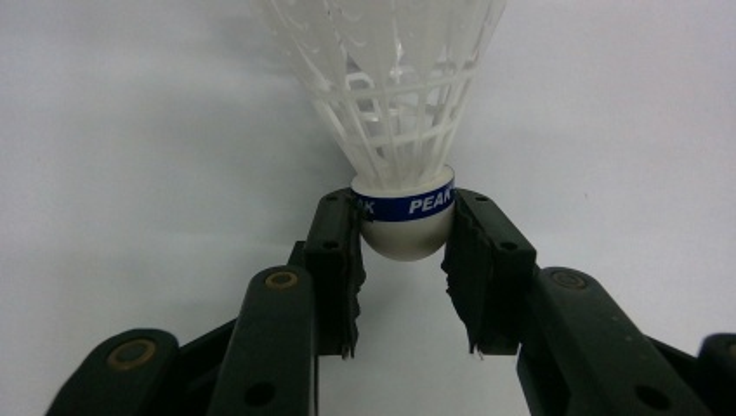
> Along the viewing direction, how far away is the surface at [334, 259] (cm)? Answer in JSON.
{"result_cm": 7.0}
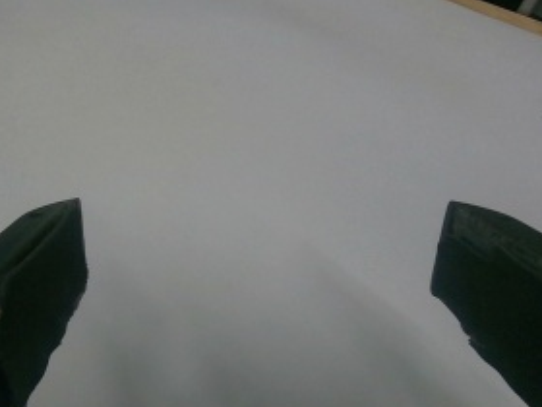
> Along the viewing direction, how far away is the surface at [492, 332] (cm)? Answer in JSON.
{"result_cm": 8.4}
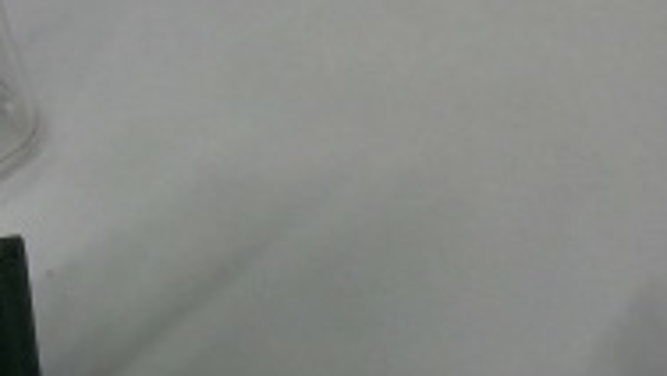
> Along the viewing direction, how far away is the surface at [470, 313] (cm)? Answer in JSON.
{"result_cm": 12.5}
